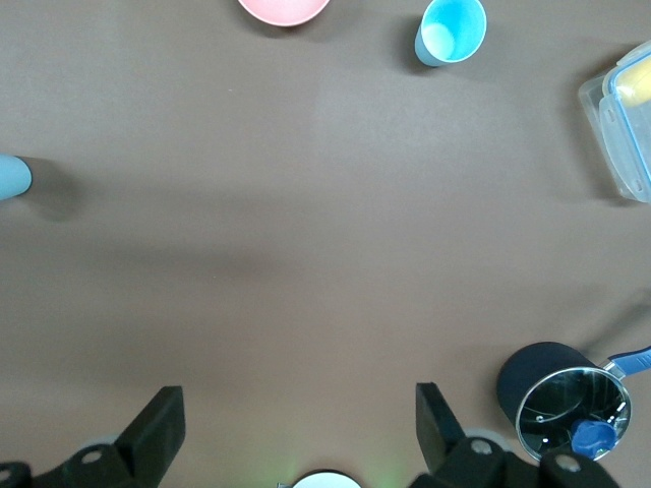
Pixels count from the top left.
Tell me: point (259, 451) or point (11, 227), which is nearer the camera?
1: point (11, 227) 2: point (259, 451)
1
How far from the camera would you say point (393, 164) is?
1: 285 millimetres 2: 576 millimetres 3: 70 millimetres 4: 141 millimetres
2
Point (349, 460) further away than point (107, 459)?
1: No 2: Yes
2
